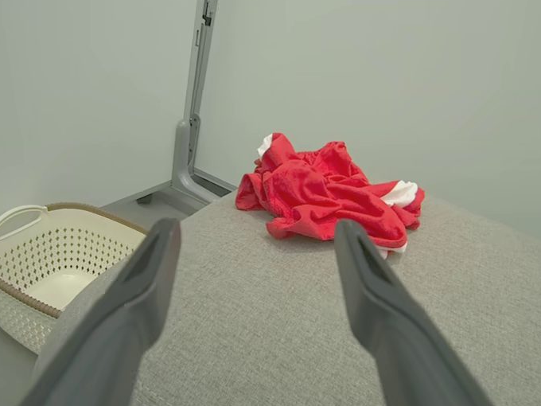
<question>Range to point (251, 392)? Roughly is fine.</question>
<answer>242 mm</answer>
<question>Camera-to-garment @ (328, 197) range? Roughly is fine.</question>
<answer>401 mm</answer>
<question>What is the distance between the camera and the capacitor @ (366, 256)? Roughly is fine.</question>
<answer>capacitor not found</answer>
